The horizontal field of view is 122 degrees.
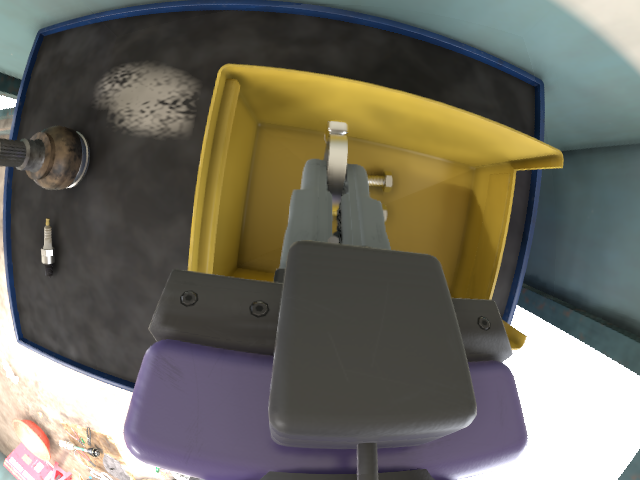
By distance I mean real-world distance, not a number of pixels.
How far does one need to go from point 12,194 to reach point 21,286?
12.8cm

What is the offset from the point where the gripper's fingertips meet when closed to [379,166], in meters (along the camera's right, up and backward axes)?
(0.050, 0.040, -0.118)

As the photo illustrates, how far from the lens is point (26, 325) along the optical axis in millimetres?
276

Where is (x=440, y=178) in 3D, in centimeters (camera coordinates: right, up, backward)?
(12.0, 6.1, -27.9)

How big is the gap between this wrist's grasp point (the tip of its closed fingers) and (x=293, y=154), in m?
0.126

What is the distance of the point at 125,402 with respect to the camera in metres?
1.327

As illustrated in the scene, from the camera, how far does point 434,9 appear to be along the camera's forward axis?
0.211 m

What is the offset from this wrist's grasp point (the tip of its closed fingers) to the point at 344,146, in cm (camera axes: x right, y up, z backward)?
(0.6, 1.6, 1.4)

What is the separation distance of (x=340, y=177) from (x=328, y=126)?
0.035m

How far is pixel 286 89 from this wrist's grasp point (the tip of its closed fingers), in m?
0.070

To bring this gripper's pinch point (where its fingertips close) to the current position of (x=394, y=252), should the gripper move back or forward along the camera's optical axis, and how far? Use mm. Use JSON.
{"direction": "back", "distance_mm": 98}

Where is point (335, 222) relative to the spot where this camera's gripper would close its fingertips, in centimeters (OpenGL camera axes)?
(0.8, -1.3, -12.3)

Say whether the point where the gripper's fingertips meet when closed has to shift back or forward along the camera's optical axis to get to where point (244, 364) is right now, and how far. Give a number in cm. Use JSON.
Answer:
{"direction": "back", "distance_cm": 9.7}

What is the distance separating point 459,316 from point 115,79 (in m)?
0.371

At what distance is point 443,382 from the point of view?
0.039 metres

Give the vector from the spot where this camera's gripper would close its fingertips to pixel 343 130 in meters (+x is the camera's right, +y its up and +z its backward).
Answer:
(0.006, 0.029, 0.002)

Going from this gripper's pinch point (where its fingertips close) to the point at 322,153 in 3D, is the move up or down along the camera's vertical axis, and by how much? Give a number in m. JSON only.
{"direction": "up", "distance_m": 0.050}

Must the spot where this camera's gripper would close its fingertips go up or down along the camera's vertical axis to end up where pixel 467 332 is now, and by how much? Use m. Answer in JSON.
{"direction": "down", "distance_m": 0.054}

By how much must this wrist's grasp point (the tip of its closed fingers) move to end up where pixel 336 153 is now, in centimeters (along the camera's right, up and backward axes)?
(0.2, 1.2, 1.6)

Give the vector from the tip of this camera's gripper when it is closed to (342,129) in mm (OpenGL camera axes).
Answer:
(6, 30, 2)
